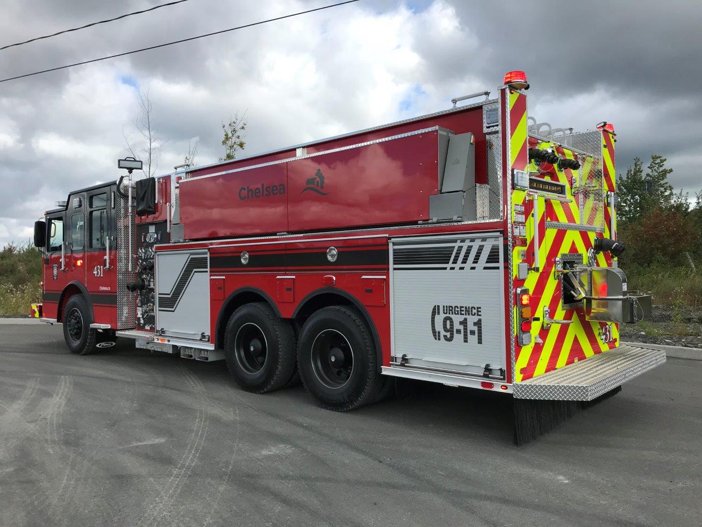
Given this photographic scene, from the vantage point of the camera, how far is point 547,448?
470 centimetres

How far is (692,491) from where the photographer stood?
12.5ft

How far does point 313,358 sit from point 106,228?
4.69m

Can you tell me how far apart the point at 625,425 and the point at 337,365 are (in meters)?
2.79

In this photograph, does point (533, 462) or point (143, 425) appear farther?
point (143, 425)

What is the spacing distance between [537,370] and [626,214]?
27223 millimetres

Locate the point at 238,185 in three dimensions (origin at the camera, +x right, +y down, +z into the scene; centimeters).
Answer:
(-137, -94, 692)

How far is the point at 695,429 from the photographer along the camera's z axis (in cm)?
514

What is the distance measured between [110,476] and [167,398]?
7.91 ft

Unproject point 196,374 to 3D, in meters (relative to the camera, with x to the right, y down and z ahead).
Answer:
(-2.16, 1.55, 8.00)

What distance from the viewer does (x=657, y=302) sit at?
43.8ft

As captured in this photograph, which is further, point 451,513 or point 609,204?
point 609,204

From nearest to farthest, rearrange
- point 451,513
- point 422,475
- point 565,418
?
point 451,513, point 422,475, point 565,418

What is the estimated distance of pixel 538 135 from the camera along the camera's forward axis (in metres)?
5.30

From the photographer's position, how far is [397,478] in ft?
13.5

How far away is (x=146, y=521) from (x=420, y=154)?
11.7 ft

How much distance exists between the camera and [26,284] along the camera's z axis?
24.0m

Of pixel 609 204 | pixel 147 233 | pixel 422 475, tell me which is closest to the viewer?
pixel 422 475

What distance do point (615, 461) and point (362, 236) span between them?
2.84 meters

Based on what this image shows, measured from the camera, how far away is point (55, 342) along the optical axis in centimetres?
1154

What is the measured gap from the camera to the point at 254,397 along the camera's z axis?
657 centimetres

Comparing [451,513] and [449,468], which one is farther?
[449,468]

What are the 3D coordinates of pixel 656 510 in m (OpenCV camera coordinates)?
(1.89, 1.53, 3.54)
